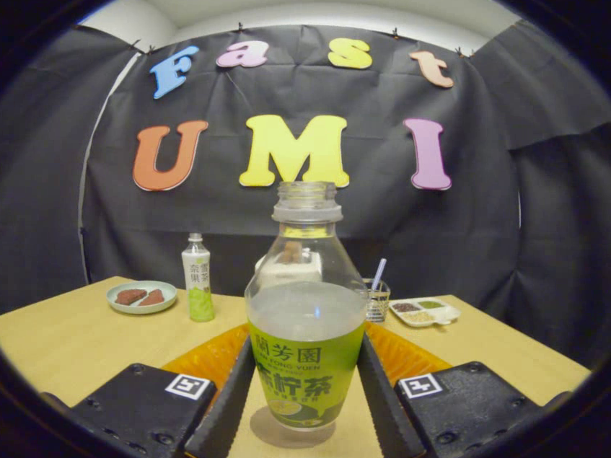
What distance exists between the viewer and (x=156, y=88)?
65.3 cm

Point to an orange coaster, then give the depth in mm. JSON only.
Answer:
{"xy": [209, 357], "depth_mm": 93}

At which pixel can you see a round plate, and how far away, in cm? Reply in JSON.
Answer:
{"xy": [141, 296], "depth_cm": 49.7}

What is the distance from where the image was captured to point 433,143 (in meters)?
0.680

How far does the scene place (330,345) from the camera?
0.309 ft

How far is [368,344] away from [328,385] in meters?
0.036

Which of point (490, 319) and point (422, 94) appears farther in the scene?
point (422, 94)

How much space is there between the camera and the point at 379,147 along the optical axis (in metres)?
0.690

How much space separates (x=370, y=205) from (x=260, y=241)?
35.3 centimetres

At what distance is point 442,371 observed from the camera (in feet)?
0.216

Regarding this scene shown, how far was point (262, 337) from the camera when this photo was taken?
0.100m

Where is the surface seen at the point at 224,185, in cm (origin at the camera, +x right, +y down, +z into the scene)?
(-25.1, -15.7, 68.2)

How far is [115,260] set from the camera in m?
0.670

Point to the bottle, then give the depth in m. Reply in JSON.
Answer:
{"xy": [305, 306], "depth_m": 0.097}

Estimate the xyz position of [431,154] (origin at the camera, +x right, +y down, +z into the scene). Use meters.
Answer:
(0.433, -0.297, 0.682)

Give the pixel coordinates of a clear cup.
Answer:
(374, 301)

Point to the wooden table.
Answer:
(56, 341)

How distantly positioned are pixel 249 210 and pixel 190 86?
0.655 meters

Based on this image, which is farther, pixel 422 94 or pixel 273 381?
pixel 422 94

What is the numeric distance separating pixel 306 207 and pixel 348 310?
0.058 m

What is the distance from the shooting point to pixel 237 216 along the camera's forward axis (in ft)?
2.243

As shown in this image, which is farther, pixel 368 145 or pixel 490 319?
pixel 368 145
